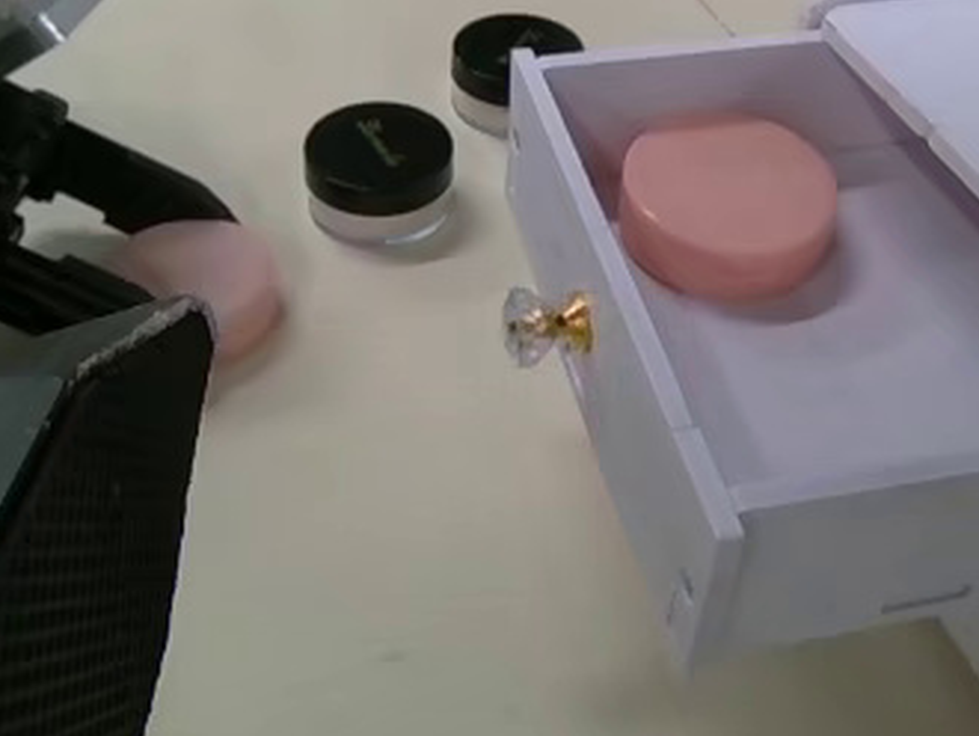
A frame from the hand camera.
<question>What does the compact @ <375, 158> measure across? No need to be exact. Tell me briefly.</question>
<answer>5 cm wide.</answer>
<question>The pale pink makeup sponge @ <731, 203> — how wide is it in reality? No need to be exact. Tell me briefly.</question>
<answer>Around 5 cm across.</answer>
<question>At what distance from the camera does the pale pink makeup sponge @ <731, 203> appear? No need to be exact. Tell me briefly.</question>
<answer>Roughly 29 cm from the viewpoint.</answer>
<question>If you measured straight from the small gold knob @ <535, 324> to the pale pink makeup sponge @ <731, 203> with a ruler, what would you get? No need to be exact. Answer in a sentence.</question>
<answer>I get 7 cm.</answer>
<question>What's the depth of the compact @ <375, 158> in this frame? No need to be exact. Tell me briefly.</question>
<answer>42 cm from the camera.</answer>
